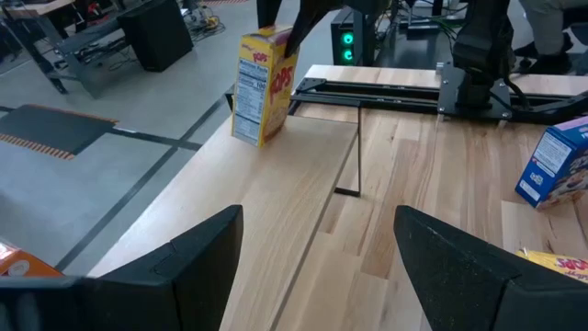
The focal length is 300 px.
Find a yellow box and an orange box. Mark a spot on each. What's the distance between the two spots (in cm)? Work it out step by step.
Yellow box: pixel (264, 84), depth ≈ 31.5 cm
Orange box: pixel (19, 263), depth ≈ 17.0 cm
Offset across the image ≈ 19.1 cm
Depth offset = 31.5 - 17.0 = 14.5 cm
Distance = √(offset across the image² + depth offset²) = √(19.1² + 14.5²) = 24.0 cm
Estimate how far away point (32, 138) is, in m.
2.539
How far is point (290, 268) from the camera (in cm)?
26.4
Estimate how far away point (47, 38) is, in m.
2.870
